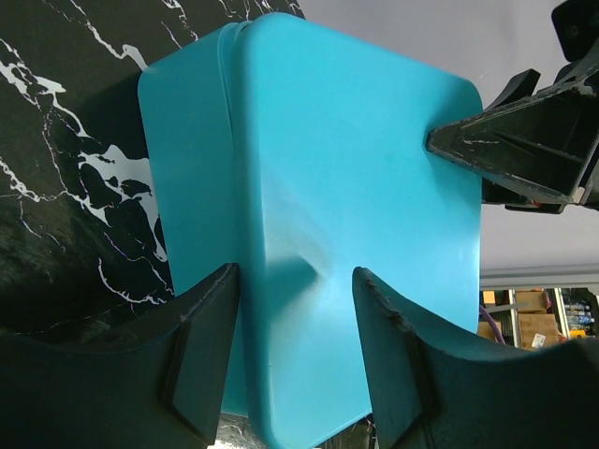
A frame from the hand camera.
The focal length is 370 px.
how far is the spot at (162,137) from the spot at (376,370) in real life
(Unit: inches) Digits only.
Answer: 5.2
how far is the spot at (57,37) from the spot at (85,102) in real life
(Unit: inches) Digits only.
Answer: 1.0
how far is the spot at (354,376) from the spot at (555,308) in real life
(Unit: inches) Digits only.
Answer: 160.9
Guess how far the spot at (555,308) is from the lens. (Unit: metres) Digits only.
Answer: 3.419
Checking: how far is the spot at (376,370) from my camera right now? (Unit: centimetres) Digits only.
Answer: 10.8
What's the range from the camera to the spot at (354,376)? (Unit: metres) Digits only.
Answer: 0.174
